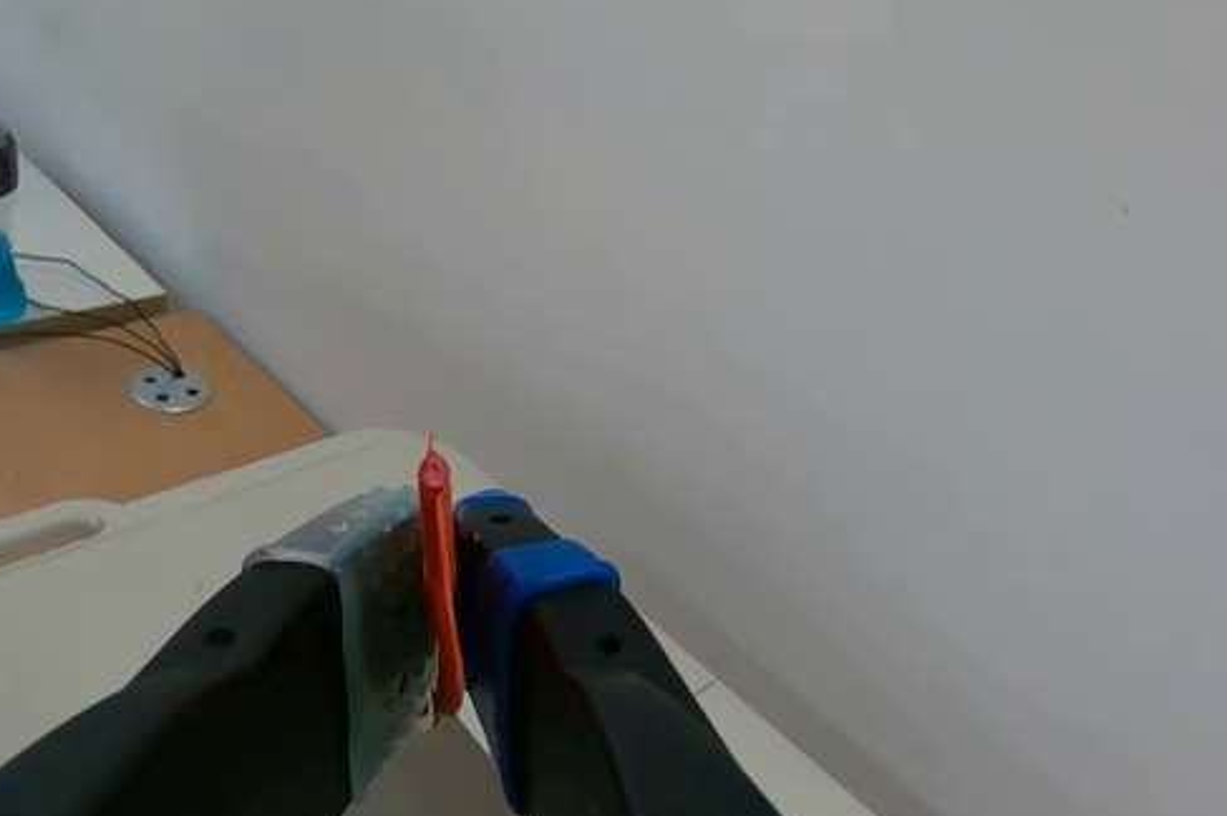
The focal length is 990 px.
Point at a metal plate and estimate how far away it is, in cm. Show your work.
Position in the image: (175, 396)
Edges: (129, 384), (206, 395)
Size in pixels = √((206 − 129)² + (395 − 384)²) = 78 px
Physical size ≈ 7.3 cm
Depth = focal length × physical size ÷ size in pixels = 990 × 7.3 ÷ 78 = 92.7 cm
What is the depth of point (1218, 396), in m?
0.47
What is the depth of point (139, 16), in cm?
96.7
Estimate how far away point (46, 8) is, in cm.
108.1
